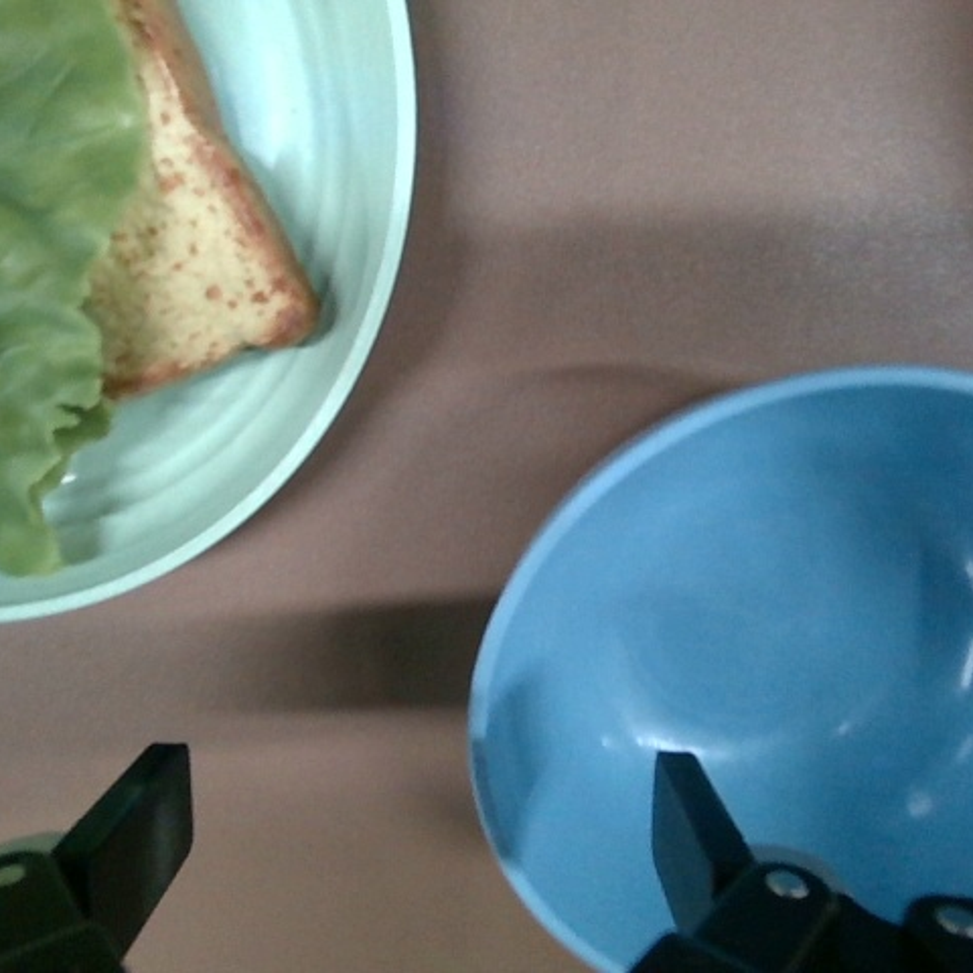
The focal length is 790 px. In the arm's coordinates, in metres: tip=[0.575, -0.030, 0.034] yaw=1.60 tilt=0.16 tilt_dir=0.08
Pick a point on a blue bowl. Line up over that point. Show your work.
Blue bowl: pixel (834, 586)
Going straight down, the gripper lands at: (431, 697)
Error right in the image ≈ 0.098 m
Error up in the image ≈ 0.031 m
Image right, in the arm's axes = (cos(yaw), sin(yaw)) = (cos(1.60), sin(1.60)) = (-0.029, 1.000)
Image up, in the arm's axes = (-sin(yaw), cos(yaw)) = (-1.000, -0.029)
Move = error right * image right + error up * image up = 0.098 * (-0.029, 1.000) + 0.031 * (-1.000, -0.029) = (-0.034, 0.097) m
Target = tip + move = (0.575, -0.030) + (-0.034, 0.097) = (0.541, 0.067) m
Distance to move = sqrt((-0.034)^2 + 0.097^2) = 0.103 m
Already lined up (within 0.02 m)? 0.103 >= 0.02, so no
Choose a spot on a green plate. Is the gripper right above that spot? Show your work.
Green plate: pixel (315, 90)
Going straight down, the gripper lands at: (431, 697)
Error right in the image ≈ -0.019 m
Error up in the image ≈ 0.141 m
Image right, in the arm's axes = (cos(yaw), sin(yaw)) = (cos(1.60), sin(1.60)) = (-0.029, 1.000)
Image up, in the arm's axes = (-sin(yaw), cos(yaw)) = (-1.000, -0.029)
Move = error right * image right + error up * image up = -0.019 * (-0.029, 1.000) + 0.141 * (-1.000, -0.029) = (-0.140, -0.023) m
Target = tip + move = (0.575, -0.030) + (-0.140, -0.023) = (0.435, -0.053) m
Distance to move = sqrt((-0.140)^2 + (-0.023)^2) = 0.142 m
Lined up (within 0.02 m)? 0.142 >= 0.02, so no
